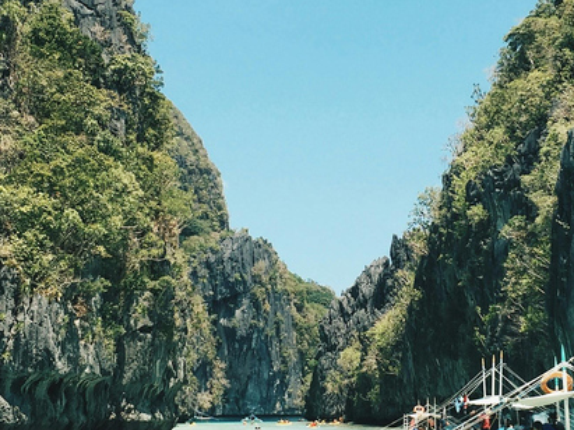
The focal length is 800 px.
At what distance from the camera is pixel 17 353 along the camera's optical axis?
3159 cm

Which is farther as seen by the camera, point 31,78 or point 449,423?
point 449,423

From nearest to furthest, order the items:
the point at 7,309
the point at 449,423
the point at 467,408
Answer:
the point at 7,309, the point at 467,408, the point at 449,423

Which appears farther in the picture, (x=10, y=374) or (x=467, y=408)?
(x=467, y=408)

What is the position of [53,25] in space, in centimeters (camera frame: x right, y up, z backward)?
(-1227, 1002, -4306)

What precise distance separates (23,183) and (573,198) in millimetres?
27117

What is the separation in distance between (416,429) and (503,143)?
21.3 meters

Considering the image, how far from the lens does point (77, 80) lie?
42.4m

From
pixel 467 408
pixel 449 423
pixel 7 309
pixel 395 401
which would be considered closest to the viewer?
pixel 7 309

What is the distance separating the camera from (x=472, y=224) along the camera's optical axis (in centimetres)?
5547

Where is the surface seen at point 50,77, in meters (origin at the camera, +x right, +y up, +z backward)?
(-11.90, 6.99, -41.33)

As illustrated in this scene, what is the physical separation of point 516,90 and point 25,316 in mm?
40291

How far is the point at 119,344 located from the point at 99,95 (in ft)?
42.7

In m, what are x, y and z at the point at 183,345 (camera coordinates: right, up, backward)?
(-6.43, -8.20, -50.90)

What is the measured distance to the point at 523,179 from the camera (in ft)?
161

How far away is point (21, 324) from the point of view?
104 feet

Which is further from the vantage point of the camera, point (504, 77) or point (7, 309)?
point (504, 77)

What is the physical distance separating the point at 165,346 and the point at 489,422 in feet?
73.0

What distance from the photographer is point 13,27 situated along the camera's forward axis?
1640 inches

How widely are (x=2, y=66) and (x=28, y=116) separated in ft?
9.24

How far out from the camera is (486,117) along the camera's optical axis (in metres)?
63.2

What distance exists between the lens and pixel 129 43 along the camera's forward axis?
53.2 metres

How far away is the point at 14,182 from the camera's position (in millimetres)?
35369
